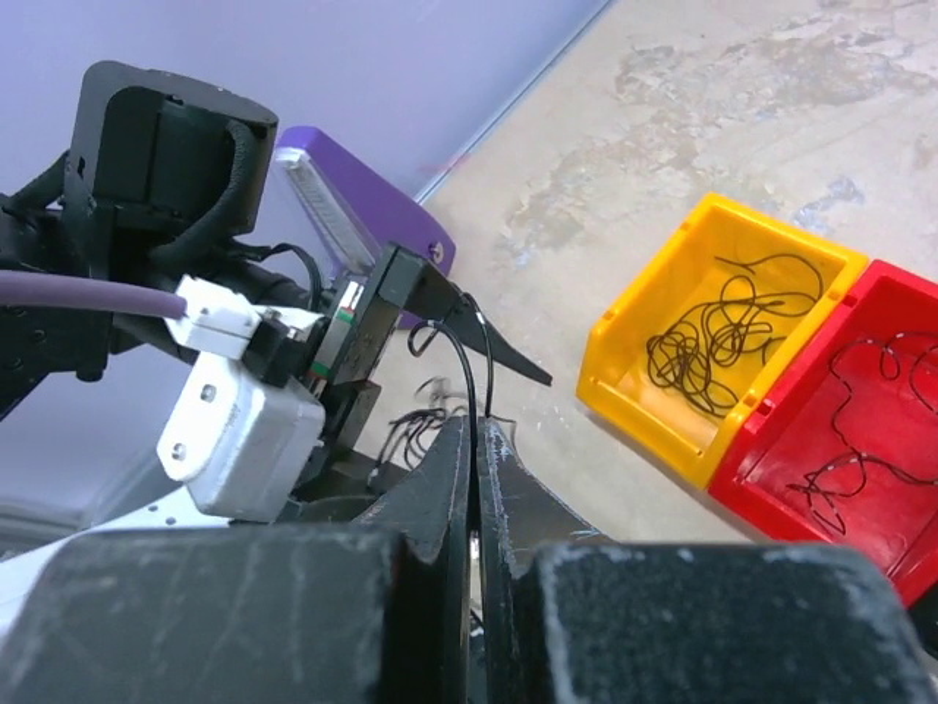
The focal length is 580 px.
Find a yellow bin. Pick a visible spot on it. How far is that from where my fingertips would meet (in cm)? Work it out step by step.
Where the fingertips would meet: pixel (475, 430), depth ≈ 14.9 cm
Yellow bin: pixel (698, 338), depth ≈ 45.9 cm
Forward = object depth - fingertip depth = 45.9 - 14.9 = 31.0 cm
Right of the fingertips ≈ 17.5 cm
Down from the fingertips ≈ -3.6 cm
Straight-line distance = sqrt(forward^2 + right^2 + down^2) = sqrt(31.0^2 + 17.5^2 + (-3.6)^2) = 35.8 cm
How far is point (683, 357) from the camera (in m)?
0.46
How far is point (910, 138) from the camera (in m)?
0.47
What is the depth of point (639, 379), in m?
0.47
